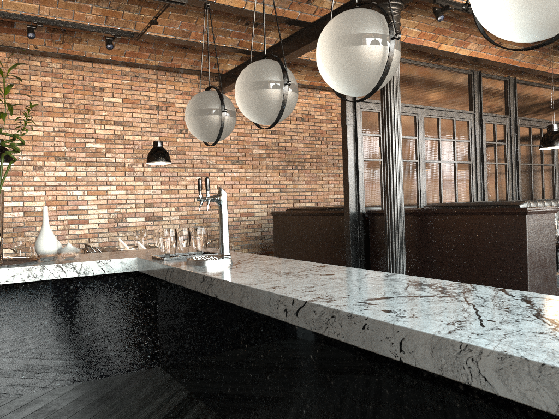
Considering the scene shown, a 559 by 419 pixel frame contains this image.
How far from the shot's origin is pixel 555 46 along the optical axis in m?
7.91

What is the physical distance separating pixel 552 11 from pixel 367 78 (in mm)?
717

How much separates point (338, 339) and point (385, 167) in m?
3.62

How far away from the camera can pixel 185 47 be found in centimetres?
734

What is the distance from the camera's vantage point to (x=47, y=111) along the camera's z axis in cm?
704

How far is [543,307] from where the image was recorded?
1492 millimetres

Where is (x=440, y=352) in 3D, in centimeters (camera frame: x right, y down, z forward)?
(40, 36, 122)

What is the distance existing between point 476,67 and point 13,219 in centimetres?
820

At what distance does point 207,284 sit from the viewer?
2.46 metres

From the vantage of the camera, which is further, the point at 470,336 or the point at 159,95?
the point at 159,95

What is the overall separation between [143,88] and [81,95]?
97 centimetres

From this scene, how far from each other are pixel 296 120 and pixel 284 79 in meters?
7.02

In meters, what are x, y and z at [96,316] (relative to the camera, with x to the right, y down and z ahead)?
(-1.35, 0.79, 3.59)

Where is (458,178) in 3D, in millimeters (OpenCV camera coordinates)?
(2506, -431, 6765)

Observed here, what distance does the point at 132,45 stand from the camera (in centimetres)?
706

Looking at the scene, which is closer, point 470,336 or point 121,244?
point 470,336

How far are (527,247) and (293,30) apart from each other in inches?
172

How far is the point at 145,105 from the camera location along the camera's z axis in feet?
25.6

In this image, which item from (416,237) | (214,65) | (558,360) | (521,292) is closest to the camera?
(558,360)

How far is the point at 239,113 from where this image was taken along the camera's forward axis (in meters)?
8.69

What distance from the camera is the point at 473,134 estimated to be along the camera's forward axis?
6.90 m

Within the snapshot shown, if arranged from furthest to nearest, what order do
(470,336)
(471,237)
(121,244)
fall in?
(121,244)
(471,237)
(470,336)

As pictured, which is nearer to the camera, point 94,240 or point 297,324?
point 297,324
